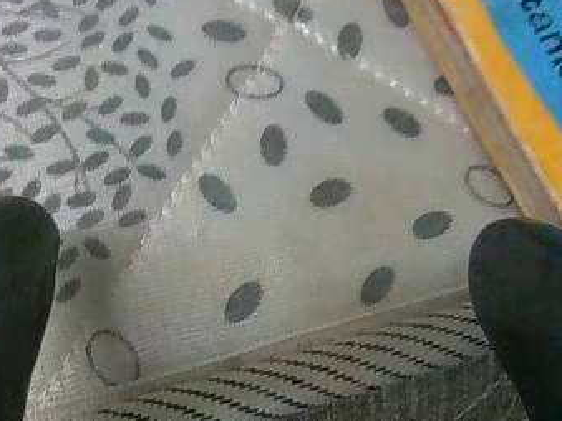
What's the range from the camera to the surface at 418,340, in metres? Round it.
0.13 metres
Tell me the distance between the surface at 418,340 and the surface at 143,143. (in metres) Round it.
0.06 metres
How far is the surface at 143,143 from where the picture was taken, in metres? Round it.
0.13 metres
